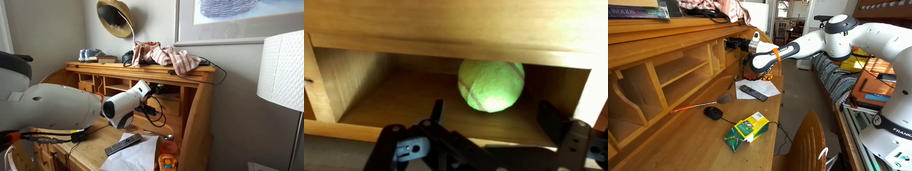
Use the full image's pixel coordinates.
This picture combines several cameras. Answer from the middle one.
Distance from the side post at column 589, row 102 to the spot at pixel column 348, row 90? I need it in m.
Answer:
0.205 m
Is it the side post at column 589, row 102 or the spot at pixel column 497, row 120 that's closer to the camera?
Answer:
The side post at column 589, row 102
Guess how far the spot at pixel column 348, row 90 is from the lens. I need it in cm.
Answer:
16.8 cm
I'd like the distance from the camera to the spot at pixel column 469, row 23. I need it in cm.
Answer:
10.4 cm
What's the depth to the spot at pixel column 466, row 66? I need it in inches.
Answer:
6.6 in
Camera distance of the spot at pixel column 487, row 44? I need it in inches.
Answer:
4.4 in
